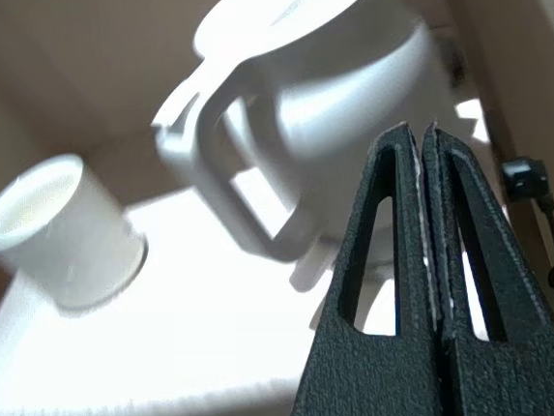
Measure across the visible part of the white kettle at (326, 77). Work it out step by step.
True size ~ 16.3 cm
Opposite edges: (199, 190), (407, 7)
Size in pixels = sqrt((407 - 199)**2 + (190 - 7)**2) = 277 px
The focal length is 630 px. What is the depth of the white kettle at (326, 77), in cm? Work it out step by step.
Depth = focal length * true size / size in pixels = 630 * 16.3 / 277 = 37.1 cm
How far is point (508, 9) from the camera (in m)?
0.674
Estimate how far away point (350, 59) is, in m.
0.353
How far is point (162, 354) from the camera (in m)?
0.476
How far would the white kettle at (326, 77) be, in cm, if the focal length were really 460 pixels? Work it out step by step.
Depth = focal length * true size / size in pixels = 460 * 16.3 / 277 = 27.1 cm
